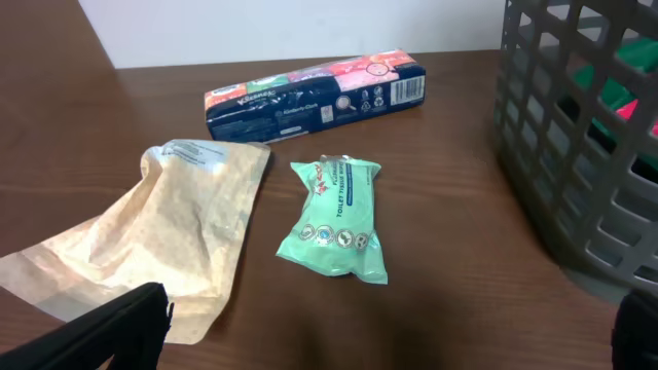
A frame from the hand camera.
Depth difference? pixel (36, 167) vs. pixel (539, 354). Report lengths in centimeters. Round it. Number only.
22
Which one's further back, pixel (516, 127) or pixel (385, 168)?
pixel (385, 168)
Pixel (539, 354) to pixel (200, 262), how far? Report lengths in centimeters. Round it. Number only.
24
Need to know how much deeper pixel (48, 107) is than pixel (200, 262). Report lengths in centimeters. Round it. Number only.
28
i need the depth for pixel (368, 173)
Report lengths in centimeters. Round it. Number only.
30
